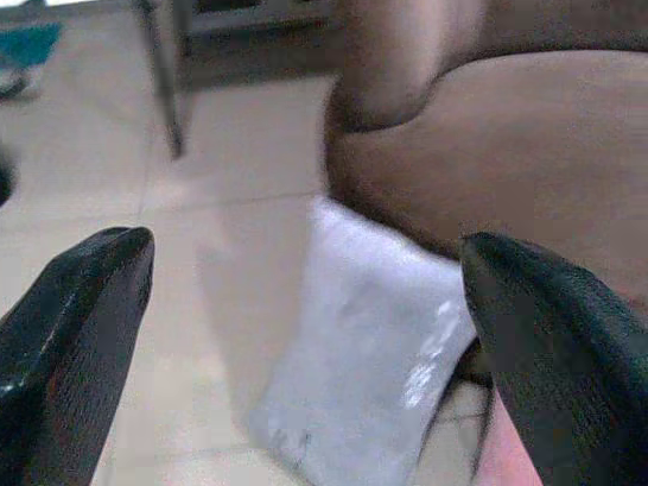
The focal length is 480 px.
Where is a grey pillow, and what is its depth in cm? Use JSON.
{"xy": [376, 355], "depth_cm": 58.3}
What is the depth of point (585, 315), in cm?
6.5
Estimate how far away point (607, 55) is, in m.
0.834
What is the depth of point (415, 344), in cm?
56.6
